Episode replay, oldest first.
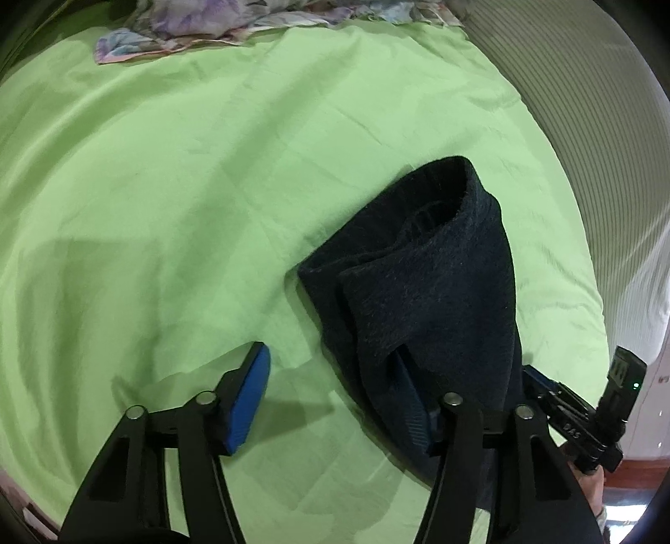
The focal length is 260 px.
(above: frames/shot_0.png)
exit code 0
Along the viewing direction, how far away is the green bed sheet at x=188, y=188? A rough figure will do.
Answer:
13 centimeters
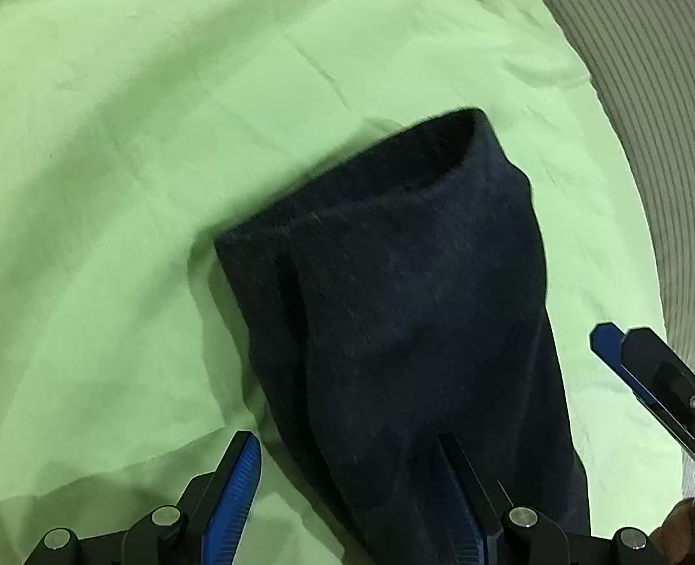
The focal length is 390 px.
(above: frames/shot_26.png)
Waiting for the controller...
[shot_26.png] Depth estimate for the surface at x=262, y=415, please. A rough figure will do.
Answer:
13 centimeters
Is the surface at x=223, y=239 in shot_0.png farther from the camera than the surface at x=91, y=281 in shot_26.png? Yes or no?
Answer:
yes
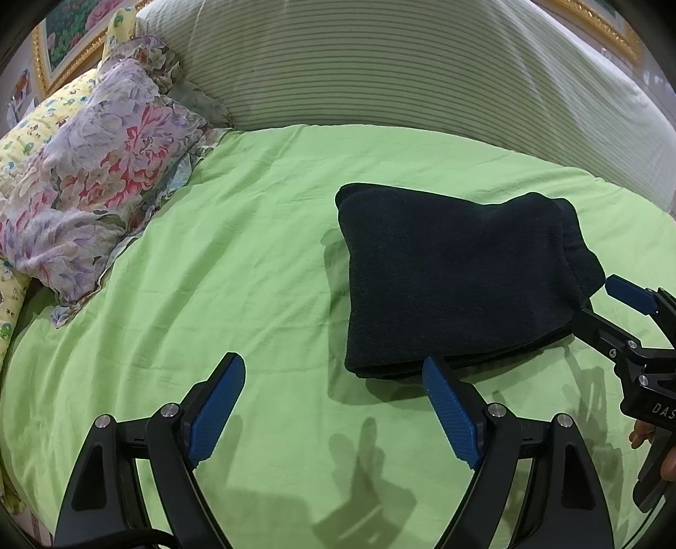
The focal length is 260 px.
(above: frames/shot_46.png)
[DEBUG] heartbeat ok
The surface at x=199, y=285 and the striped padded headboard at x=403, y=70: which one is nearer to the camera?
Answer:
the surface at x=199, y=285
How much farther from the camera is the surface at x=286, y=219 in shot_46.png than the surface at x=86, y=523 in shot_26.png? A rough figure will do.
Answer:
21 centimeters
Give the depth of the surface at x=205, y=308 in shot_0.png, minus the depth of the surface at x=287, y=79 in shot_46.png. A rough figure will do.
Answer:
-22 centimeters
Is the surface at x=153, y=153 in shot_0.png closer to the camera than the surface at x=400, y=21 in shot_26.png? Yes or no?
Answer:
yes
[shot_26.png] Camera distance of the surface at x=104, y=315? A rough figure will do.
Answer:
10 centimeters
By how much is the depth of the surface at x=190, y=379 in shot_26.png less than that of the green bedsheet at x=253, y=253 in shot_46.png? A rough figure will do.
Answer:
15 centimeters
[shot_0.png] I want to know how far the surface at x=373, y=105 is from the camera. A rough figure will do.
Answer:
17 centimeters
